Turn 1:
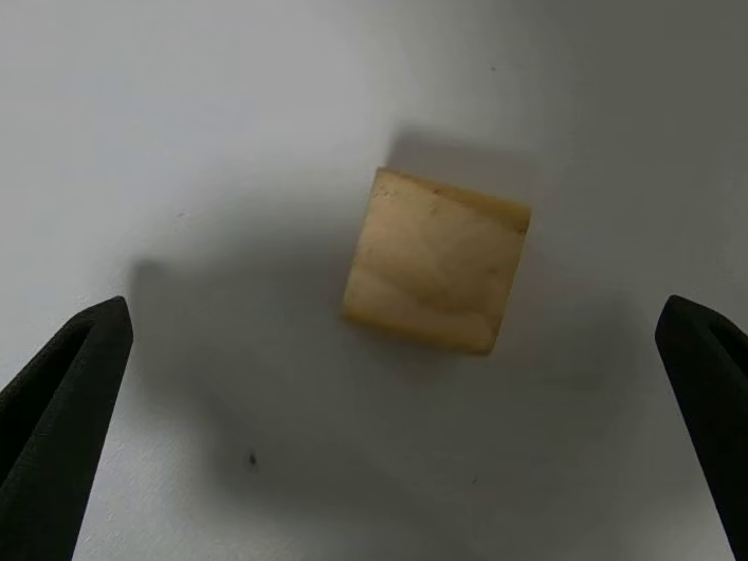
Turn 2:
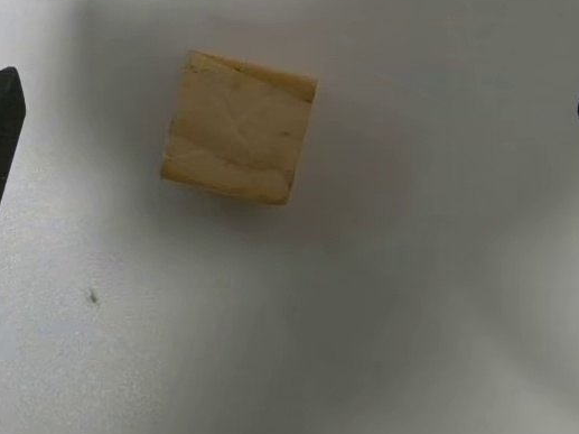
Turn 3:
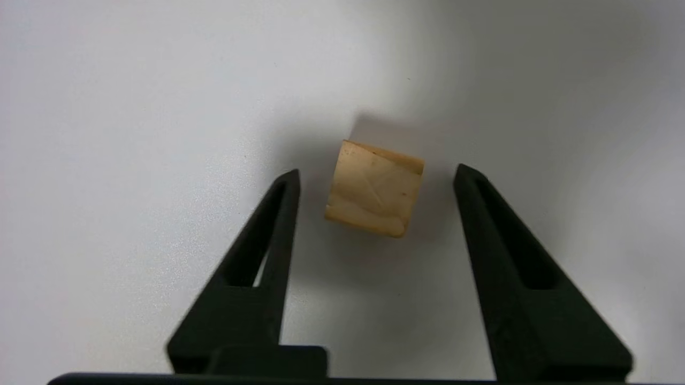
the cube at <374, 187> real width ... 0.026m
